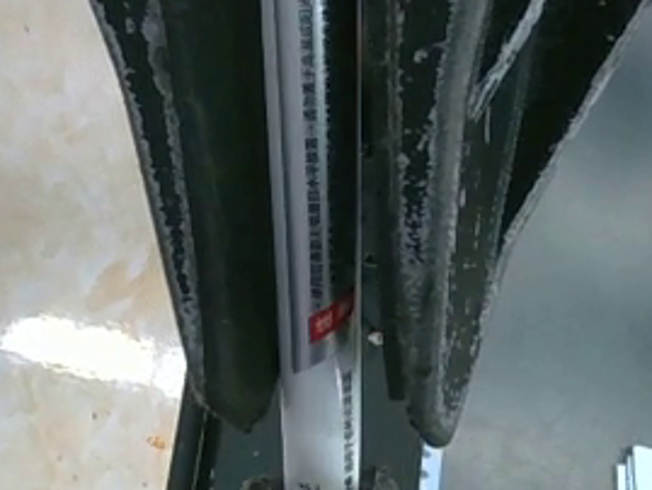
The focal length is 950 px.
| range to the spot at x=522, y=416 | 0.533 meters |
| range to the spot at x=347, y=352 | 0.117 meters |
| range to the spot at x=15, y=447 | 0.383 meters |
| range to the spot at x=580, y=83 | 0.126 meters |
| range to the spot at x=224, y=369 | 0.109 meters |
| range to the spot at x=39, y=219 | 0.421 meters |
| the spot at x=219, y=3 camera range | 0.104 meters |
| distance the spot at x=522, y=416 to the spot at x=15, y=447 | 0.284 meters |
